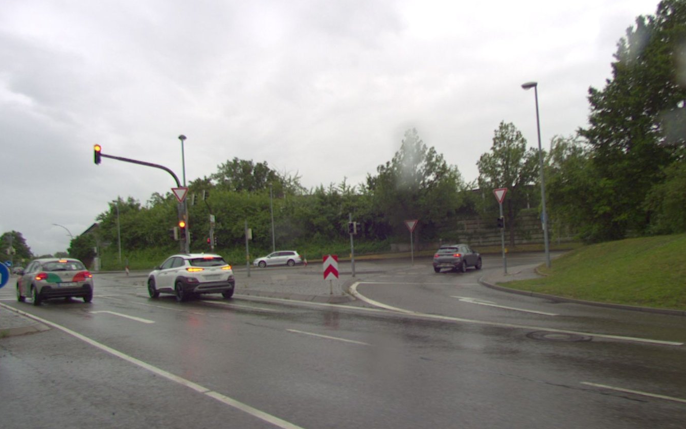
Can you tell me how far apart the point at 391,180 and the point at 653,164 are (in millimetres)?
33421

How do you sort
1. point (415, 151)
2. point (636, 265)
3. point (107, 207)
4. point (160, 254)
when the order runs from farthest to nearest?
point (107, 207) > point (160, 254) > point (415, 151) > point (636, 265)

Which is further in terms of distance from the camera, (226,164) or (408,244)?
(226,164)

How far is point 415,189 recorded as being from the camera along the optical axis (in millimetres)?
51828

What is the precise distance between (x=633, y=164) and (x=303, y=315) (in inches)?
615

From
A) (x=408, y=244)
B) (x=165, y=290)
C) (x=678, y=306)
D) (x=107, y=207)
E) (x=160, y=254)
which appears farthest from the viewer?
(x=107, y=207)

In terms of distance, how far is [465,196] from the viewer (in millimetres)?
57099

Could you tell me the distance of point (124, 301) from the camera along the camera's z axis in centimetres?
1885

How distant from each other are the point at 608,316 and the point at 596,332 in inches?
92.7

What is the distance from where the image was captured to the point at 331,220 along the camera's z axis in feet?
191

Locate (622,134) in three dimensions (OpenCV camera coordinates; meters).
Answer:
(11.96, -3.35, 21.52)

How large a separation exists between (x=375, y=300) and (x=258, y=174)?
192 ft

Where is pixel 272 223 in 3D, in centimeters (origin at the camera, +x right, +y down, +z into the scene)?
(-796, 100, 5865)

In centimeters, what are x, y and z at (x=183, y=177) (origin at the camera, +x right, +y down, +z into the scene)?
(-893, -198, 2929)

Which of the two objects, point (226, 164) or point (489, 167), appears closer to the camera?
point (489, 167)

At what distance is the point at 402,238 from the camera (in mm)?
56446

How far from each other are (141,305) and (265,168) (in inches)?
2287

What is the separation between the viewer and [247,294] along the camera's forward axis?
744 inches

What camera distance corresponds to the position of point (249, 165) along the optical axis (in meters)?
73.9

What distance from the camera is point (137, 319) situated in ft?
42.2

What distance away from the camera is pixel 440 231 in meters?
58.3

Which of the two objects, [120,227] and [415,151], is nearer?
[415,151]

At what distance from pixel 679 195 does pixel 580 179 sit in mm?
5385
